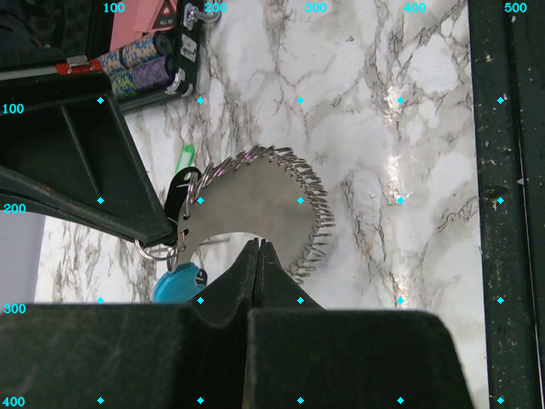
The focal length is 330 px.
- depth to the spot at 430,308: 28 cm
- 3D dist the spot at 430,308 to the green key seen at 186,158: 34 cm
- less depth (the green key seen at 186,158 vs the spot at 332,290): the spot at 332,290
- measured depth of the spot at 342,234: 32 cm
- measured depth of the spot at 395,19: 33 cm
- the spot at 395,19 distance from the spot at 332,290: 27 cm
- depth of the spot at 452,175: 28 cm
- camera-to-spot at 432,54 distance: 30 cm
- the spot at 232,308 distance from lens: 8 cm
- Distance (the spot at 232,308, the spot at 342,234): 26 cm
